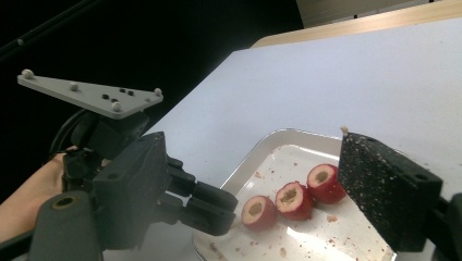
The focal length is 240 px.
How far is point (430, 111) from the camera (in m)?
0.204
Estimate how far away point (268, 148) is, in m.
0.266
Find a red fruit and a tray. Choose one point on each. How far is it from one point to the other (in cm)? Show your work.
Red fruit: pixel (326, 189), depth ≈ 17.5 cm
Tray: pixel (337, 236), depth ≈ 16.6 cm
Offset in the image plane ≈ 3.1 cm
Depth offset = 17.5 − 16.6 = 0.9 cm
Straight-line distance = √(offset in the image plane² + depth offset²) = √(3.1² + 0.9²) = 3.2 cm
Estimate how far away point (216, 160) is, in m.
0.312
